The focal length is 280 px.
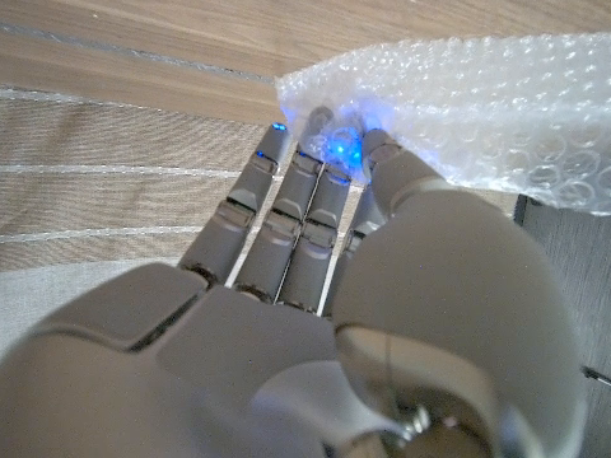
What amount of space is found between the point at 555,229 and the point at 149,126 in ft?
6.702

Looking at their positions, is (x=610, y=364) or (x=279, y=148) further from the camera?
(x=610, y=364)

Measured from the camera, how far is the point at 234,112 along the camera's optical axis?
504 millimetres

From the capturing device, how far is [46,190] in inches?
19.76

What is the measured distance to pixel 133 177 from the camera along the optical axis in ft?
1.771

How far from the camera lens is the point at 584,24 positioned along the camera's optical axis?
0.173m

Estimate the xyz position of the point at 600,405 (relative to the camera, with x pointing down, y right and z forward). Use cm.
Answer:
(80.9, 146.4, 130.9)

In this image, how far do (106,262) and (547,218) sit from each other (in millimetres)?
2127

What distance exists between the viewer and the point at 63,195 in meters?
0.510

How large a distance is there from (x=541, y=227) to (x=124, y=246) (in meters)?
2.095

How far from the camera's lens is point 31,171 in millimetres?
491

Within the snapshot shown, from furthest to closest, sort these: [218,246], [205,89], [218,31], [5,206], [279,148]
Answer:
[5,206]
[205,89]
[218,31]
[279,148]
[218,246]

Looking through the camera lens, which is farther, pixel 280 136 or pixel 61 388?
pixel 280 136

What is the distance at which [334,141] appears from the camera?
13.2cm

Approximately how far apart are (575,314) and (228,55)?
2011 millimetres

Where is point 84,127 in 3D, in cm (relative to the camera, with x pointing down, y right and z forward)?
(-15.8, -37.4, 50.5)

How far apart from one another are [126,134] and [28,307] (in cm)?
33.3

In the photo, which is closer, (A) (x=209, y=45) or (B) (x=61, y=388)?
(B) (x=61, y=388)

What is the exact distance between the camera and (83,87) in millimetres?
436

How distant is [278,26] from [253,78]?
0.123 metres

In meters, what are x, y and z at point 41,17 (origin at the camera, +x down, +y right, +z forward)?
(-0.159, -0.214, 0.246)

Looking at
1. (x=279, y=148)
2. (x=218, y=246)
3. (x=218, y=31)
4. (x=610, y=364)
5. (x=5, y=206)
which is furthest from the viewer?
(x=610, y=364)

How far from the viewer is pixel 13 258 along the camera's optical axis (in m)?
0.503
